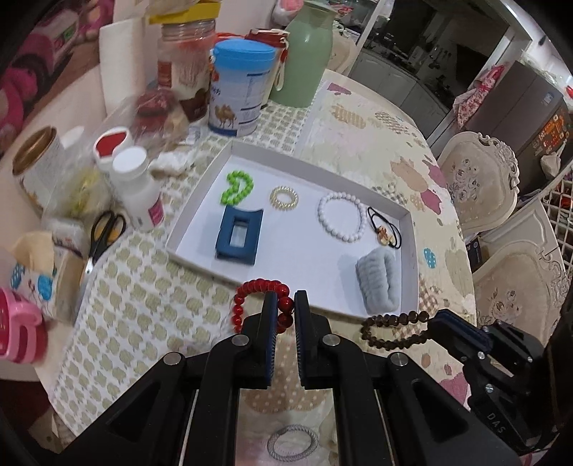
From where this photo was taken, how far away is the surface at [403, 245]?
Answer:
Depth: 34.5 cm.
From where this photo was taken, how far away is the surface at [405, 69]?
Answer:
Depth: 212.4 cm.
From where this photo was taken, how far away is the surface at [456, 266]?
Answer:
Depth: 38.0 cm.
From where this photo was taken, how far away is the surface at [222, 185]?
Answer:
Depth: 31.1 cm.
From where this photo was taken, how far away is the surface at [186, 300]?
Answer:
Depth: 22.8 cm.
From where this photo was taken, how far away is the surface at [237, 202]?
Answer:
Depth: 29.8 cm.
